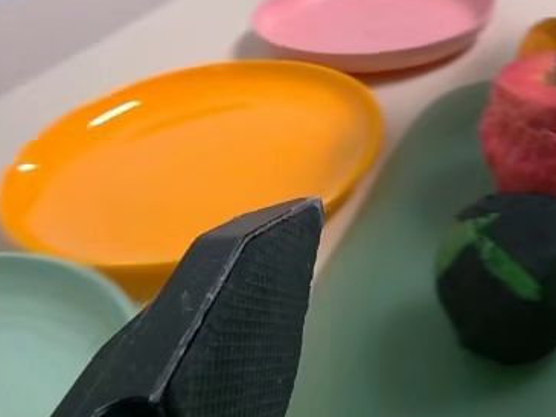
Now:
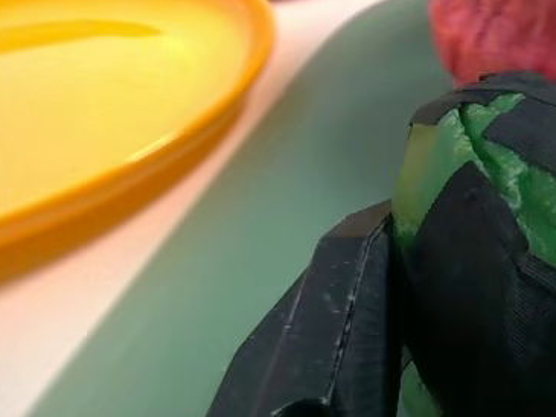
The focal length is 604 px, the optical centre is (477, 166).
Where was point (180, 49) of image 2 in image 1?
[319, 127]
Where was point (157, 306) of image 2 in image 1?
[333, 286]
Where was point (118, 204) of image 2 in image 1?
hidden
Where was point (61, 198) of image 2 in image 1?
hidden
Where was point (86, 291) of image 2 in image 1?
hidden
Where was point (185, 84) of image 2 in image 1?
[326, 154]
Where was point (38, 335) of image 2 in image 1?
hidden
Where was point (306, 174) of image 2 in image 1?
[404, 218]
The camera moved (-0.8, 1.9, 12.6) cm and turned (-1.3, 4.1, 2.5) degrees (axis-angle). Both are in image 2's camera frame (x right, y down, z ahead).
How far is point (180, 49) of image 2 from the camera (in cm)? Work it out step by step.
In image 1: (319, 127)
Lens distortion: small
Corrected for the turn = (319, 127) rotated by (1.3, -4.1, -2.5) degrees = (270, 120)
Parallax in x = 270 - 180 = 90 px
Pixels from centre = 270 - 477 = -207 px
Depth = (focal length * move right - pixels from centre * move ahead) / parallax = (604 * (-0.8) - (-207) * 12.6) / 90 = (-483.2 - (-2608.2)) / 90 = 2125 / 90 = 23.6 cm
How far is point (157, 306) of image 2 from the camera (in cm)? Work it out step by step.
In image 1: (333, 286)
Lens distortion: small
Corrected for the turn = (333, 286) rotated by (1.3, -4.1, -2.5) degrees = (292, 281)
Parallax in x = 292 - 157 = 135 px
Pixels from centre = 292 - 477 = -185 px
Depth = (focal length * move right - pixels from centre * move ahead) / parallax = (604 * (-0.8) - (-185) * 12.6) / 135 = (-483.2 - (-2331)) / 135 = 1847.8 / 135 = 13.7 cm
